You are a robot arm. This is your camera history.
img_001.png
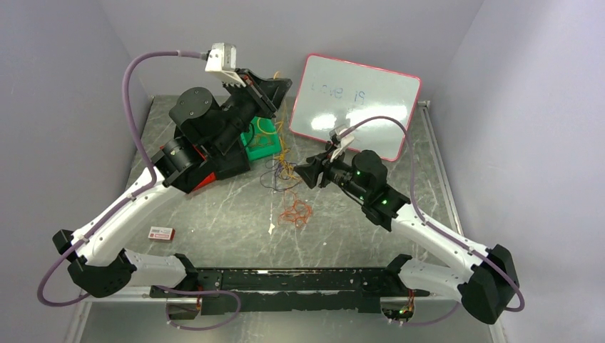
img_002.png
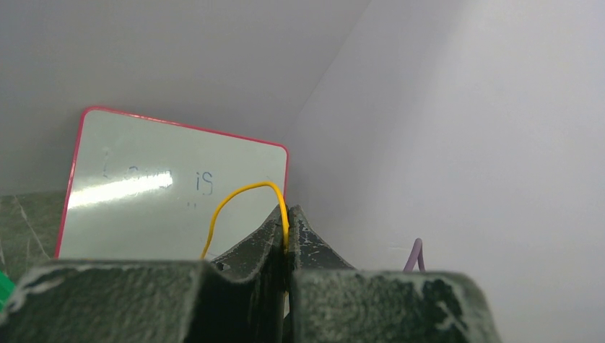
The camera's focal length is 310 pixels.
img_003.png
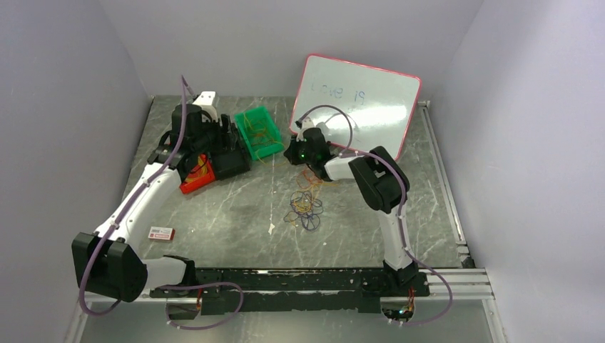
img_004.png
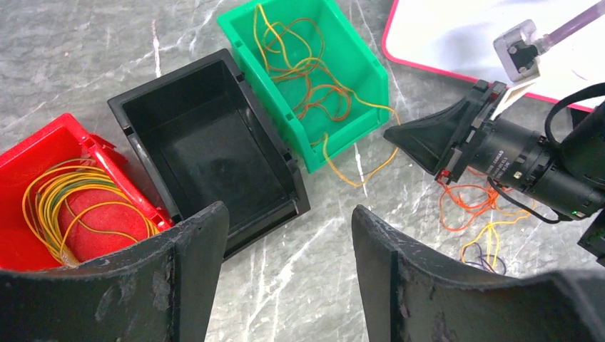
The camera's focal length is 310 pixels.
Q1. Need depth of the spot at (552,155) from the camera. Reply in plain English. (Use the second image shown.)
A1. Relative to the camera, the spot at (552,155) sits at a depth of 54.4 centimetres.

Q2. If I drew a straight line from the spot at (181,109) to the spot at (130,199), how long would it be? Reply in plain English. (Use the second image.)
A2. The spot at (130,199) lies at a distance from the spot at (181,109) of about 22.0 centimetres.

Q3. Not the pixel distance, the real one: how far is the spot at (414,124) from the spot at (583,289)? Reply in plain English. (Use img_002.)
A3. In the real scene, the spot at (414,124) and the spot at (583,289) are separated by 42.3 centimetres, point to point.

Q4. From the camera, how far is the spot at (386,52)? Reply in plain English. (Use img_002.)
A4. The distance from the camera to the spot at (386,52) is 73.0 centimetres.

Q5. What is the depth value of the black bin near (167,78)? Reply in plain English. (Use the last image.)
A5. Seen from the camera, the black bin near (167,78) lies at a depth of 28.5 centimetres.

